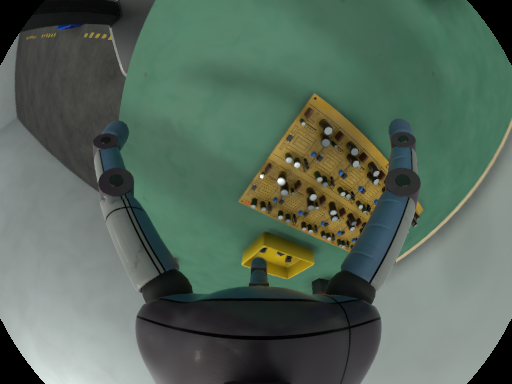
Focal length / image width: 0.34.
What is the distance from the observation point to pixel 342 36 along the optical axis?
9.3 centimetres

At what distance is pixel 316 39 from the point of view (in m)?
0.100

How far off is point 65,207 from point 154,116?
2.181 meters

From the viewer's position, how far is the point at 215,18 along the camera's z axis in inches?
3.65

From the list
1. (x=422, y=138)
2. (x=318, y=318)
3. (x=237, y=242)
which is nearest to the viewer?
(x=318, y=318)

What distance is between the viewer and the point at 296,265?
289 millimetres

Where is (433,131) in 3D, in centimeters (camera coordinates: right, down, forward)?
(22.3, -7.6, 12.3)

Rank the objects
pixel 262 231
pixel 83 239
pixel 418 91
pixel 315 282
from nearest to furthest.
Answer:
pixel 418 91 → pixel 262 231 → pixel 315 282 → pixel 83 239

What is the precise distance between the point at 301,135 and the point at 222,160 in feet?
0.288

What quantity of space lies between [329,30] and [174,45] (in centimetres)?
14.2

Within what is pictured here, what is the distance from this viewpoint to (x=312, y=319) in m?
0.025

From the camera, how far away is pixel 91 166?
1208 millimetres

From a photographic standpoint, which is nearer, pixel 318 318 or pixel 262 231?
pixel 318 318

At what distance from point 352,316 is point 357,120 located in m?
0.169

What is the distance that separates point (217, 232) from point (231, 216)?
48 mm

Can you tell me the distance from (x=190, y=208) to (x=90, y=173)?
2.036m

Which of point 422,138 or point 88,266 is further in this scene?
point 88,266

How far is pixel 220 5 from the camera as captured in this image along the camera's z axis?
0.084 metres

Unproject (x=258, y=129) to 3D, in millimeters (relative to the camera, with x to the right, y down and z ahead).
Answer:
(2, -61, 160)

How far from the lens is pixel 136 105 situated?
0.146 m

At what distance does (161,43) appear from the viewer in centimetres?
10.5

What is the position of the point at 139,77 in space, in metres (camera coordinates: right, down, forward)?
(-0.125, -0.123, 0.125)

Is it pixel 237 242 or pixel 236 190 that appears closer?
pixel 236 190
